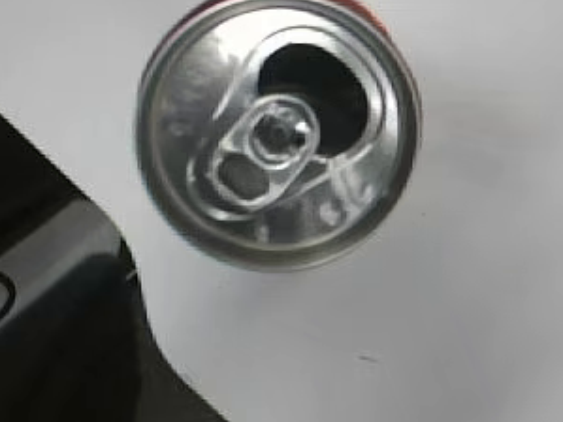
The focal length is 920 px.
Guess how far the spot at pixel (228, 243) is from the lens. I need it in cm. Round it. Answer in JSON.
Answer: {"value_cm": 18}
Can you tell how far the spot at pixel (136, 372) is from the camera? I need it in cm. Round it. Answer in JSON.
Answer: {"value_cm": 13}
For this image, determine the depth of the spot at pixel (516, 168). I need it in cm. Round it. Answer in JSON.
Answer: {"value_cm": 31}
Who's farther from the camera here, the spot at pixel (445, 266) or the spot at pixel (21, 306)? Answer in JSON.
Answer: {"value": "spot at pixel (21, 306)"}
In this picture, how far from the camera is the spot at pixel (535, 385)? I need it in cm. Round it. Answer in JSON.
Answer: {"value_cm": 33}
